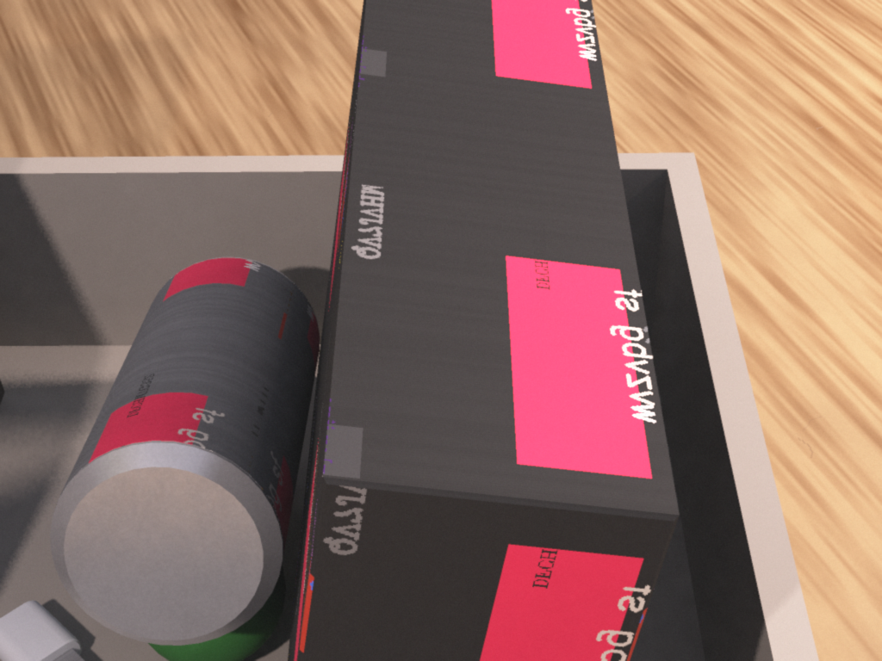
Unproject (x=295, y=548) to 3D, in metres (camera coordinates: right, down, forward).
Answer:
(-0.044, 0.066, 0.462)

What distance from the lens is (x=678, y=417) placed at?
0.475 metres

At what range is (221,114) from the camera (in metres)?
0.675

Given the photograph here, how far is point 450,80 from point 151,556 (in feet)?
0.424

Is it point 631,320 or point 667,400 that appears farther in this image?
point 667,400

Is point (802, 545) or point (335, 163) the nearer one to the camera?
point (802, 545)

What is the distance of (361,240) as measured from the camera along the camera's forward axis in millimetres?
300

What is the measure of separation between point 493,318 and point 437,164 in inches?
2.08

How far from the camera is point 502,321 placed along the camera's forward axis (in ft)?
0.939

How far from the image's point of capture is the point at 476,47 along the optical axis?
1.219ft

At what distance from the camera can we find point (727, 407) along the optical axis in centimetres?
40.2

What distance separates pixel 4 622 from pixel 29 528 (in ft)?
0.158

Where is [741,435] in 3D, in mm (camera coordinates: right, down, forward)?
(78, 27, 393)

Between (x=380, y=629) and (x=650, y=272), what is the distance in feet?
0.904

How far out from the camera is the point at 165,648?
40.7 cm

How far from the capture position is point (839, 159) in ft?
2.101

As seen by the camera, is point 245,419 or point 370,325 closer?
point 370,325
